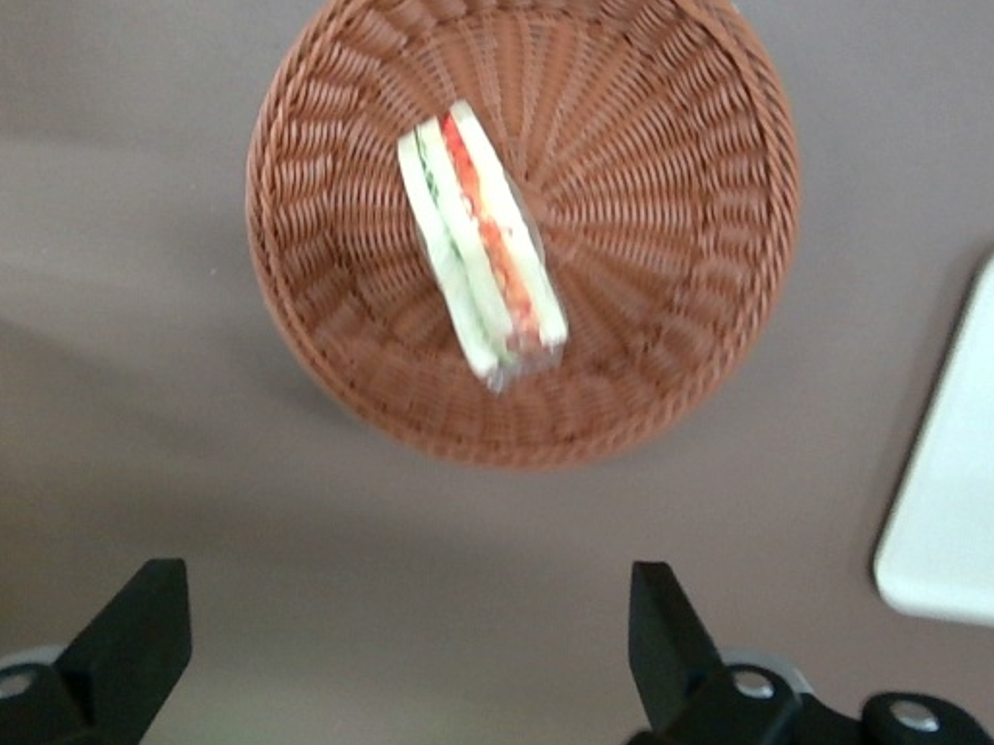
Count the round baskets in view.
One basket
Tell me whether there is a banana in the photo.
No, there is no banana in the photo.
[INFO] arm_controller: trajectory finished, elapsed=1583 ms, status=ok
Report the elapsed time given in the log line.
The elapsed time was 1583 ms.
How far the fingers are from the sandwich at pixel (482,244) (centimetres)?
about 22.1cm
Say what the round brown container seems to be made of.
It seems to be made of woven wicker.
